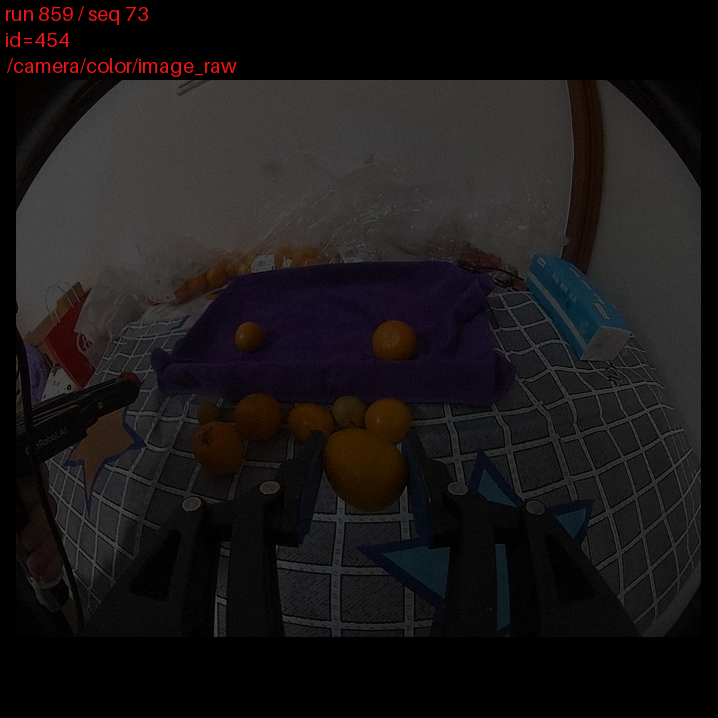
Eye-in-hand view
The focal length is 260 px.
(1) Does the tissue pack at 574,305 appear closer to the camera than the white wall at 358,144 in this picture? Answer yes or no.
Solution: yes
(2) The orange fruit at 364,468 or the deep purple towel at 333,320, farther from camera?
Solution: Farther: the deep purple towel
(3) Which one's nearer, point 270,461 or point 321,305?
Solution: That's point 270,461.
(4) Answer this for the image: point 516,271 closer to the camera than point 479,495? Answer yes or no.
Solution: no
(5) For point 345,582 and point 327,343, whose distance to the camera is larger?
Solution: Point 327,343 is deeper.
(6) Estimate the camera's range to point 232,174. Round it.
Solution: 36 cm.
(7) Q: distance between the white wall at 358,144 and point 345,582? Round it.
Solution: The distance is about 58 cm.
